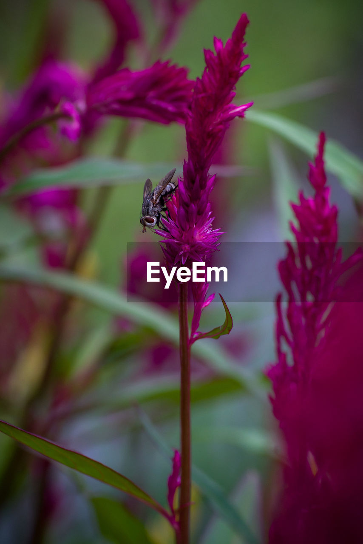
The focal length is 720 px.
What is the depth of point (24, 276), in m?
0.171
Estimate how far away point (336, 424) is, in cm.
8.8
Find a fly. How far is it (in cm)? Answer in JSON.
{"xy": [156, 200], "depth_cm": 10.2}
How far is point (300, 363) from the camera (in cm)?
9.9
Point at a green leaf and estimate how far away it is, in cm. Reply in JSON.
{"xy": [98, 174], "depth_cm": 14.6}
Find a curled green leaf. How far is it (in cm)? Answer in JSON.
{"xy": [220, 328], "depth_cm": 9.7}
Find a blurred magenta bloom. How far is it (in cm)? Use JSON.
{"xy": [143, 93], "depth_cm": 11.6}
